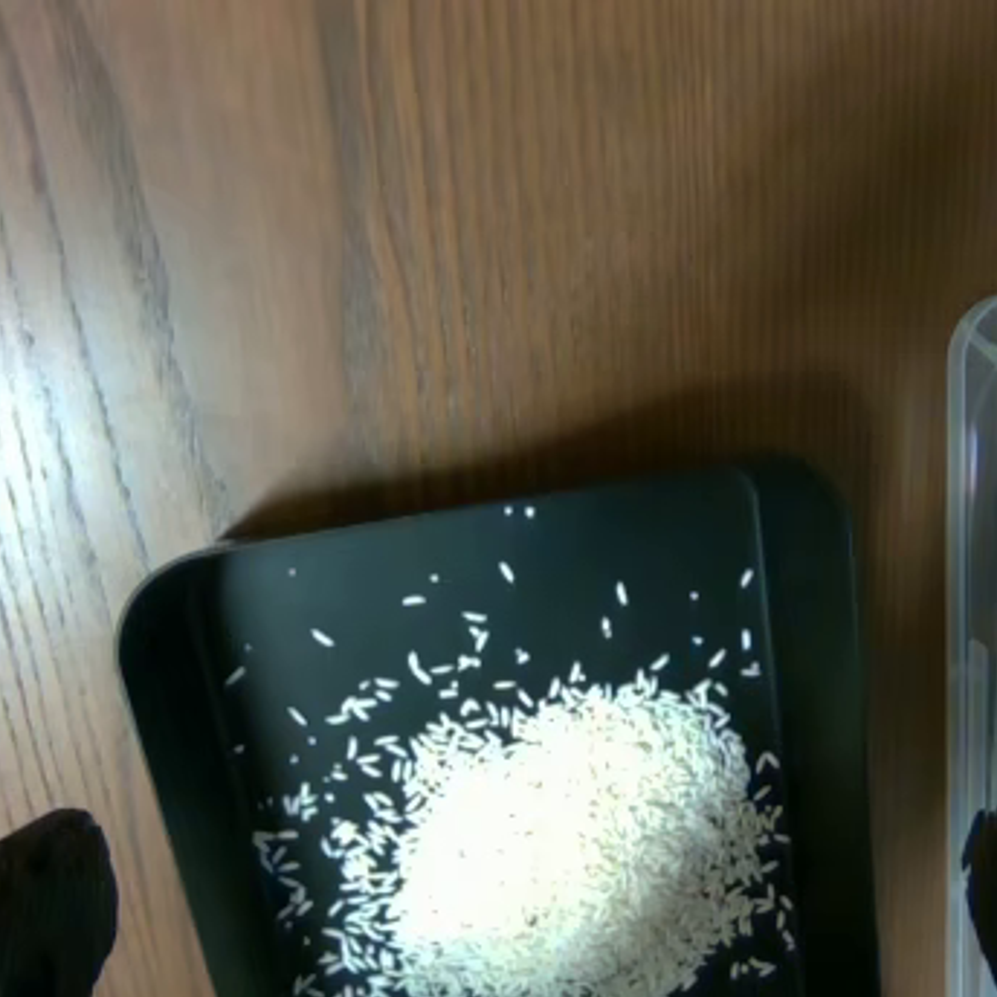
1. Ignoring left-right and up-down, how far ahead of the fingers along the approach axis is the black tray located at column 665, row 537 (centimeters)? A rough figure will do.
About 18 centimeters, forward only.
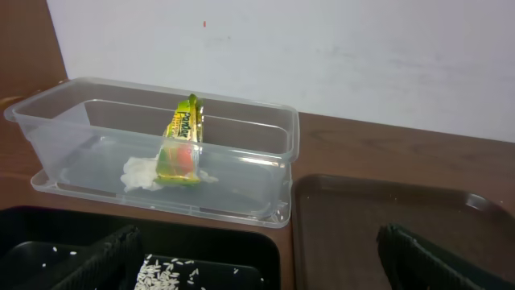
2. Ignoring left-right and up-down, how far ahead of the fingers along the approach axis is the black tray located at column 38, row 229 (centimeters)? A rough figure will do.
About 12 centimeters, forward only.
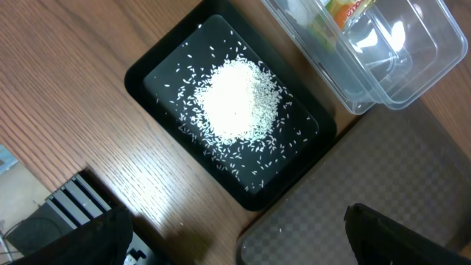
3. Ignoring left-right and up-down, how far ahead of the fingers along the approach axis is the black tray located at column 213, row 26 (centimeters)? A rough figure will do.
About 33 centimeters, forward only.
